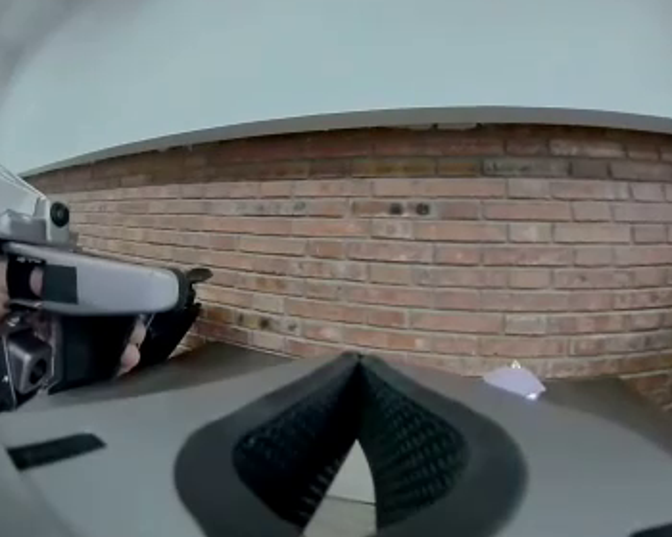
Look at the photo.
lens-to-brick wall at pixel 471,238 distance ... 703 millimetres.
lens-to-surface at 448,158 distance ... 708 millimetres.
lens-to-surface at 139,18 distance ... 956 millimetres.
